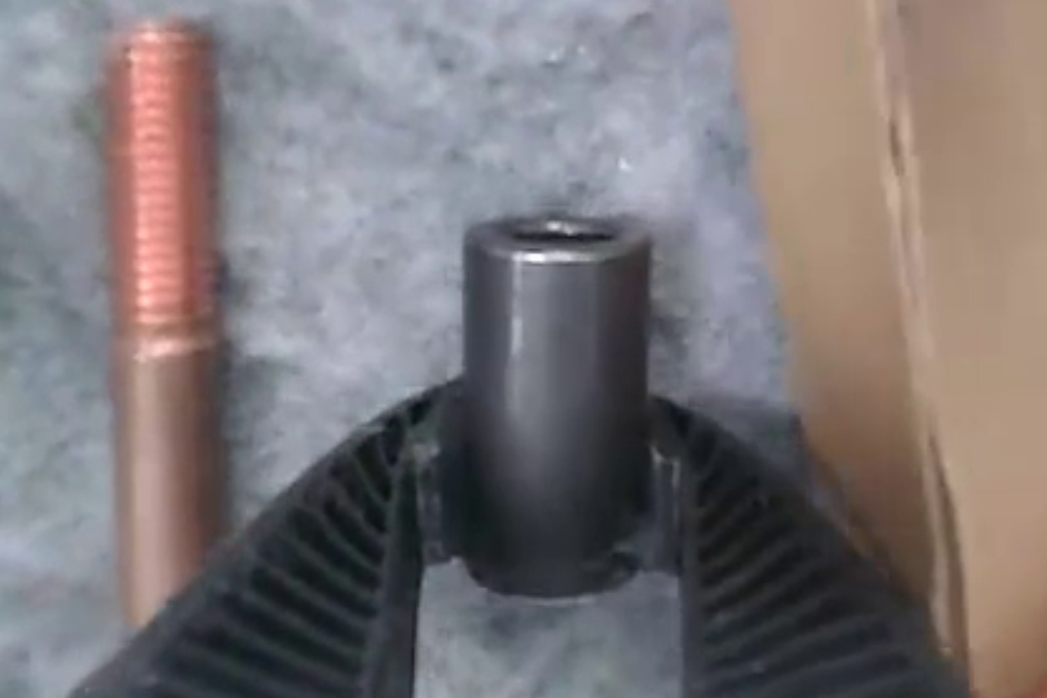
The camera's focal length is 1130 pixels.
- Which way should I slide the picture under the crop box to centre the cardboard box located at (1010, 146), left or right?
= left
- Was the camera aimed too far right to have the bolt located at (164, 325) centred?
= yes
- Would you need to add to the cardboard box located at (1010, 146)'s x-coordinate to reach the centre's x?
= no
